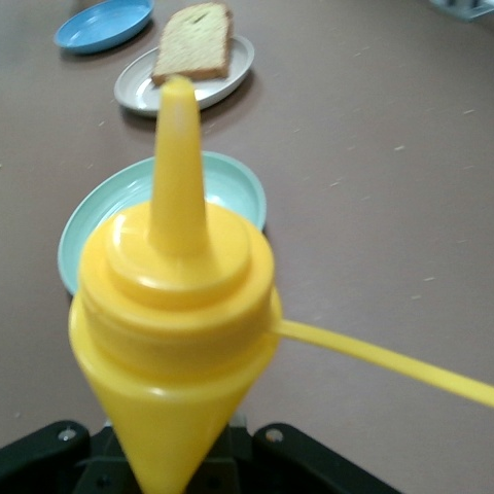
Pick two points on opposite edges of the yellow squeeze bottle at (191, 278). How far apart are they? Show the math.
Actual size ≈ 4.5 cm
Opposite edges: (69, 337), (266, 243)
Apparent size = √((266 - 69)² + (337 - 243)²) = 218 px
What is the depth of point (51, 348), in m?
0.339
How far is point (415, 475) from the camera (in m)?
0.223
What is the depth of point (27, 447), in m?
0.102
